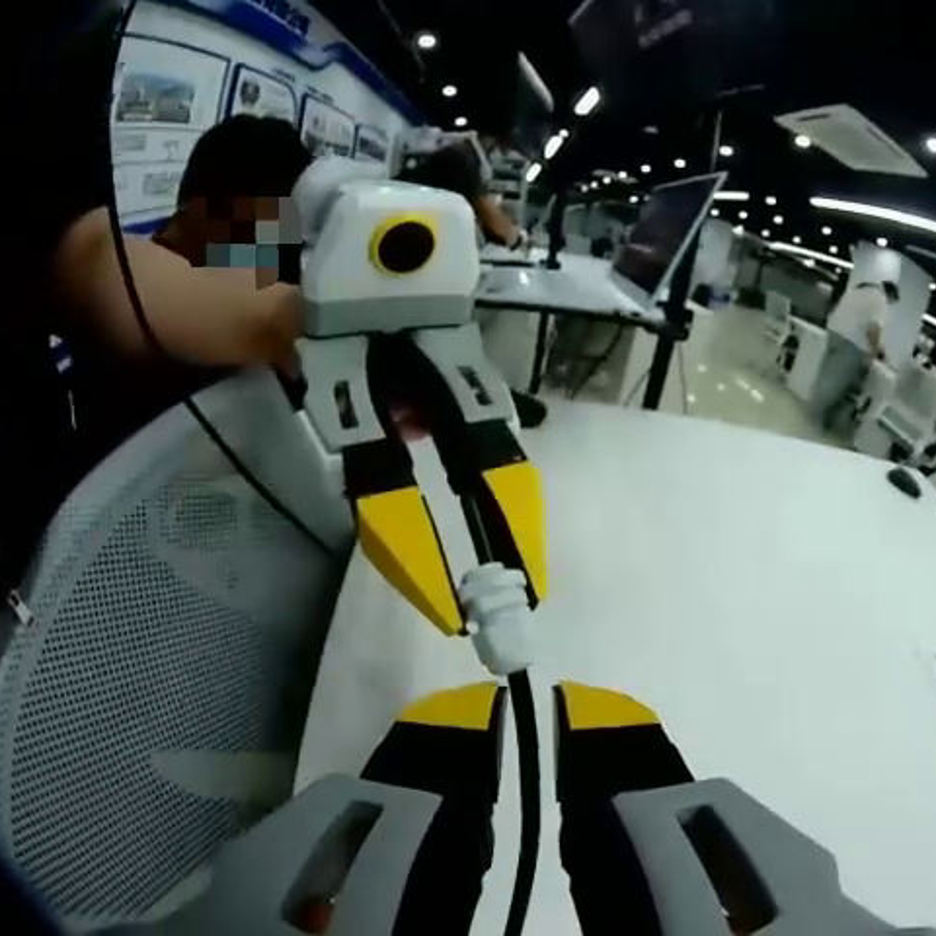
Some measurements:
1. Find the true width of the gland.
a) 9 millimeters
b) 19 millimeters
c) 41 millimeters
d) 89 millimeters
b
